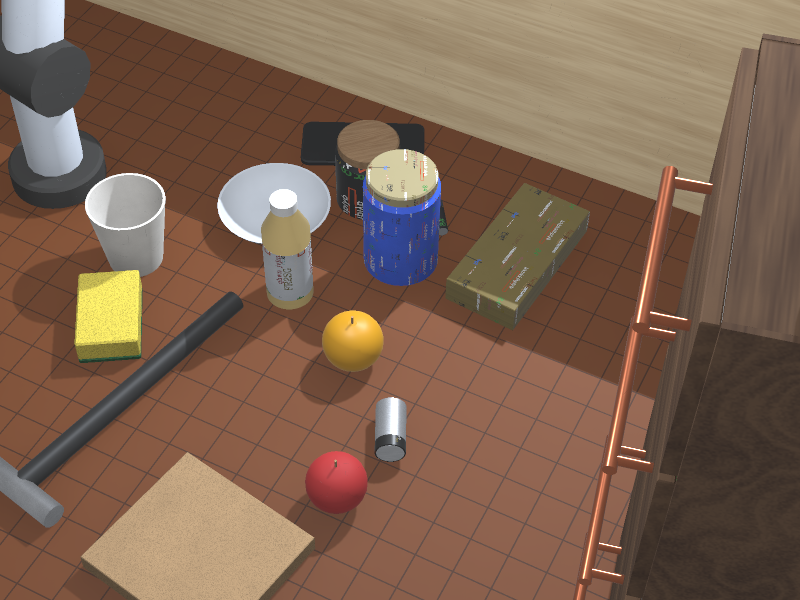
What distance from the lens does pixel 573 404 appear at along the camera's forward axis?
1551 millimetres

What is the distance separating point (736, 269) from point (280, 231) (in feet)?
2.640

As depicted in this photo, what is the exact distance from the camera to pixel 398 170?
5.174 ft

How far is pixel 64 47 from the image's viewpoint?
1.589 meters

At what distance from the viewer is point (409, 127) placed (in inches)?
71.86

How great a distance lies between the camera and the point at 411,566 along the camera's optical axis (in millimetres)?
1419

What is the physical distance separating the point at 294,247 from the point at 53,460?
13.50 inches

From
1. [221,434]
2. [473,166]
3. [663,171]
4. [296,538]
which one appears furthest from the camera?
[473,166]

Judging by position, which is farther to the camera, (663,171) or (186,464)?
(186,464)

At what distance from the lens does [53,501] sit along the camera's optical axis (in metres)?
1.436

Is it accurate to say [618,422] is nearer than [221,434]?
Yes

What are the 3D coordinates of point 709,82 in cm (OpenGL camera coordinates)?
(37.6, 26.4, -171.9)

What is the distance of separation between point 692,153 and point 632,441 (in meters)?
0.463

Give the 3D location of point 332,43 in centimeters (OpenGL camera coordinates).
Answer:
(-9.4, 35.8, -197.7)

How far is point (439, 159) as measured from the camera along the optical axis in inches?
70.83

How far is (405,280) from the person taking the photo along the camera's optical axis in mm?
1646

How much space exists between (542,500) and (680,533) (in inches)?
20.94
